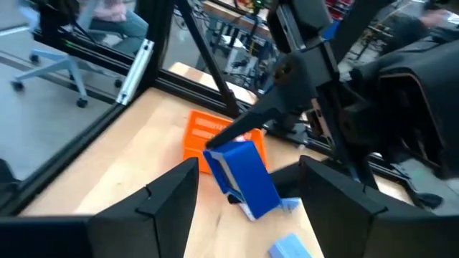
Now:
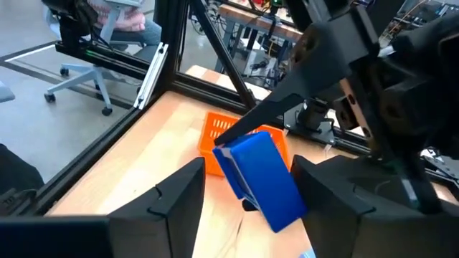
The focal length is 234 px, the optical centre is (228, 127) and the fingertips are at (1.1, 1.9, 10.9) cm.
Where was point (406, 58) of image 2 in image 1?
[358, 86]
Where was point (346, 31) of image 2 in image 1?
[315, 62]
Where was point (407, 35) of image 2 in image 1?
[359, 68]
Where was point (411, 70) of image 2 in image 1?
[362, 95]
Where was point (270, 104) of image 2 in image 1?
[253, 116]
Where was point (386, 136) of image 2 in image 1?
[343, 144]
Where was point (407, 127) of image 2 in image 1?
[356, 139]
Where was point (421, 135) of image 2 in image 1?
[365, 145]
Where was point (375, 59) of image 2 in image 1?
[337, 83]
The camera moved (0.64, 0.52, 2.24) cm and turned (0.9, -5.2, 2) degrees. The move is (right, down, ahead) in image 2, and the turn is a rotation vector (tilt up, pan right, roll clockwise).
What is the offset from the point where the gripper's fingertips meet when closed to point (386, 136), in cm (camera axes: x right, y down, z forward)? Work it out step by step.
Same point in image 1: (343, 144)
Lens distortion: small, but there's too little parallax to triangulate reliably
Depth ≈ 12.2 cm
Right of the camera = (x - centre x) · depth / focal length = (386 - 228) · 12.2 / 234 = 8.2 cm
Down from the camera = (y - centre y) · depth / focal length = (136 - 127) · 12.2 / 234 = 0.5 cm
Offset = (right, down, depth) - fingertips = (8.2, 0.5, 12.2) - (1.1, 1.9, 10.9) = (7.1, -1.4, 1.3) cm
Between the fingers? no
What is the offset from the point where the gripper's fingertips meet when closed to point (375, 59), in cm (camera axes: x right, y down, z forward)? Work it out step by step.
Same point in image 1: (337, 83)
Lens distortion: small
Corrected for the turn = (337, 83) rotated by (-0.9, 5.2, -2) degrees = (362, 80)
Parallax in y = 80 - 59 = 21 px
Pixels from centre = 80 - 127 = -47 px
Depth = (focal length · move down - pixels from centre · move ahead) / parallax = (234 · 0.52 - (-47) · 2.24) / 21 = (121.68 - (-105.28)) / 21 = 226.96 / 21 = 10.8 cm
Right of the camera = (x - centre x) · depth / focal length = (375 - 228) · 10.8 / 234 = 6.8 cm
Down from the camera = (y - centre y) · depth / focal length = (59 - 127) · 10.8 / 234 = -3.1 cm
Offset = (right, down, depth) - fingertips = (6.8, -3.1, 10.8) - (1.1, 1.9, 10.9) = (5.7, -5.0, -0.1) cm
Between the fingers? no
